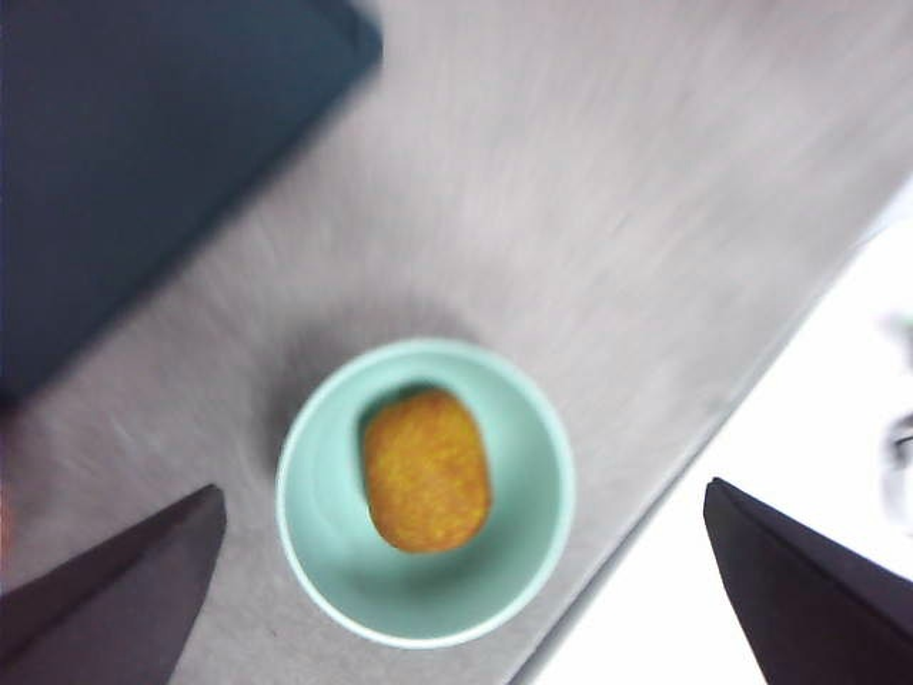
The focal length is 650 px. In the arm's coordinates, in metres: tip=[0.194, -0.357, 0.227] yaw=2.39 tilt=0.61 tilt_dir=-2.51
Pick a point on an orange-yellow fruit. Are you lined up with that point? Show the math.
Orange-yellow fruit: pixel (427, 471)
Where the gripper would land if lowered vertically: (425, 500)
Gap right in the image ≈ 0.001 m
Gap up in the image ≈ 0.012 m
Image right, in the arm's axes = (cos(yaw), sin(yaw)) = (cos(2.39), sin(2.39)) = (-0.731, 0.683)
Image up, in the arm's axes = (-sin(yaw), cos(yaw)) = (-0.683, -0.731)
Move = gap right * image right + gap up * image up = 0.001 * (-0.731, 0.683) + 0.012 * (-0.683, -0.731) = (-0.009, -0.008) m
New position = tip + move = (0.194, -0.357) + (-0.009, -0.008) = (0.185, -0.365) m
Length of the move = sqrt((-0.009)^2 + (-0.008)^2) = 0.012 m
Lined up (within 0.02 m)? 0.012 < 0.02, so yes
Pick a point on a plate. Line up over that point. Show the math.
Plate: pixel (141, 157)
Where the gripper would land if lowered vertically: (425, 500)
Gap right in the image ≈ -0.139 m
Gap up in the image ≈ 0.167 m
Image right, in the arm's axes = (cos(yaw), sin(yaw)) = (cos(2.39), sin(2.39)) = (-0.731, 0.683)
Image up, in the arm's axes = (-sin(yaw), cos(yaw)) = (-0.683, -0.731)
Move = gap right * image right + gap up * image up = -0.139 * (-0.731, 0.683) + 0.167 * (-0.683, -0.731) = (-0.012, -0.217) m
New position = tip + move = (0.194, -0.357) + (-0.012, -0.217) = (0.182, -0.574) m
Length of the move = sqrt((-0.012)^2 + (-0.217)^2) = 0.217 m
Lined up before moving (within 0.02 m)? 0.217 >= 0.02, so no
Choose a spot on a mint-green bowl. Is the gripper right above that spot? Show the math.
Mint-green bowl: pixel (321, 548)
Where the gripper would land if lowered vertically: (425, 500)
Gap right in the image ≈ -0.044 m
Gap up in the image ≈ -0.019 m
Image right, in the arm's axes = (cos(yaw), sin(yaw)) = (cos(2.39), sin(2.39)) = (-0.731, 0.683)
Image up, in the arm's axes = (-sin(yaw), cos(yaw)) = (-0.683, -0.731)
Move = gap right * image right + gap up * image up = -0.044 * (-0.731, 0.683) + (-0.019) * (-0.683, -0.731) = (0.045, -0.016) m
New position = tip + move = (0.194, -0.357) + (0.045, -0.016) = (0.239, -0.373) m
Length of the move = sqrt(0.045^2 + (-0.016)^2) = 0.048 m
Lined up (within 0.02 m)? 0.048 >= 0.02, so no
